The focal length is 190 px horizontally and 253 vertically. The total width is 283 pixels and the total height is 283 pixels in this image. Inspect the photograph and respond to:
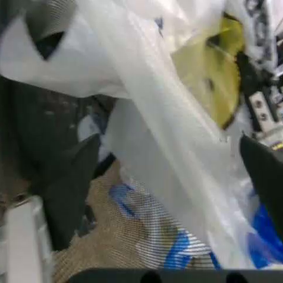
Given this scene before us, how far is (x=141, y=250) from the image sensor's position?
0.560m

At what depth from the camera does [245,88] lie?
0.180 meters

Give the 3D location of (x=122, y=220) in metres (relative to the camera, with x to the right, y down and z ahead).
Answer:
(-0.055, 0.174, 0.565)

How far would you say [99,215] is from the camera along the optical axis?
0.519 meters

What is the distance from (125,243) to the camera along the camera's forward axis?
55.1 centimetres

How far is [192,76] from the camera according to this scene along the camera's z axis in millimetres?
185

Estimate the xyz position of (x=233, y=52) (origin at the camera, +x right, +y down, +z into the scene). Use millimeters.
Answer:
(90, -65, 181)

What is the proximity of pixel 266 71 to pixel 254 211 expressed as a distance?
0.318 feet

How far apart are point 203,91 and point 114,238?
0.440 metres

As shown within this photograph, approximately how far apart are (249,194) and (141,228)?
1.539 feet

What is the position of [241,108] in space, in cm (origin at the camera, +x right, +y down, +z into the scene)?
(10.2, -2.5, 18.8)

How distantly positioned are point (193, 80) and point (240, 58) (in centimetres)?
4.8

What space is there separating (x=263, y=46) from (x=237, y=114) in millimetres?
51

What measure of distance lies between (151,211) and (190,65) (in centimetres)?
44.4

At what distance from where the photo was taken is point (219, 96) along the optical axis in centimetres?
18.8

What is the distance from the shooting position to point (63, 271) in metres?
0.422

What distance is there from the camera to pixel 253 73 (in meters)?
0.175

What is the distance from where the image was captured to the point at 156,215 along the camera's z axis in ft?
1.847
